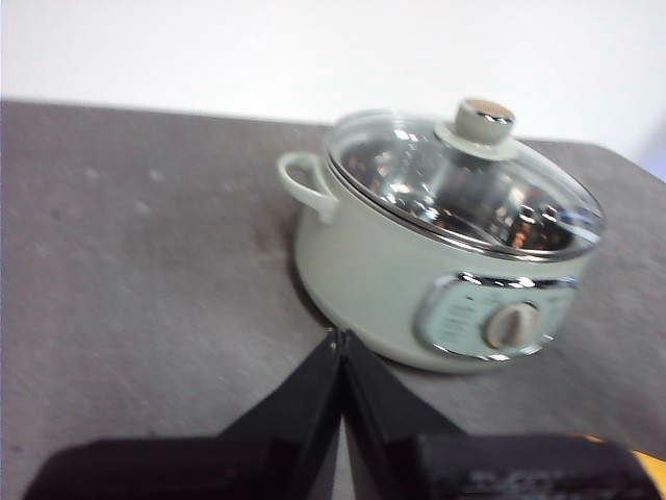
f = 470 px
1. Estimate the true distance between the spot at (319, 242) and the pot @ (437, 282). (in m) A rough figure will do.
~0.11 m
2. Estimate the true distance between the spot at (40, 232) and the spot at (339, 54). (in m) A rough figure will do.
~0.50 m
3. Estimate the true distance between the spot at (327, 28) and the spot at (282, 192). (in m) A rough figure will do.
~0.29 m
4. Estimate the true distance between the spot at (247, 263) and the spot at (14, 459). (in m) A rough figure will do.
~0.24 m
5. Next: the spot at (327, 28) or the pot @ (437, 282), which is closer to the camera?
the pot @ (437, 282)
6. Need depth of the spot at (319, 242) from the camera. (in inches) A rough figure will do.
~15 in
